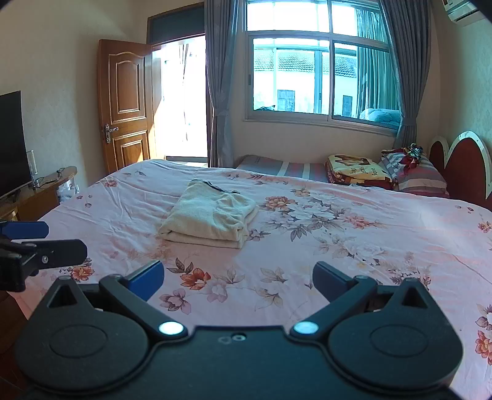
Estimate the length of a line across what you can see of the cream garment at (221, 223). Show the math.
Physical span: about 20.3 cm
Opposite edges: (174, 205), (248, 233)
Span in the image = sqrt((248 - 174)^2 + (233 - 205)^2) = 79 px
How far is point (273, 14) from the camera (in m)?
1.721
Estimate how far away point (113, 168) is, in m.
2.114
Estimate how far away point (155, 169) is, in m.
0.956
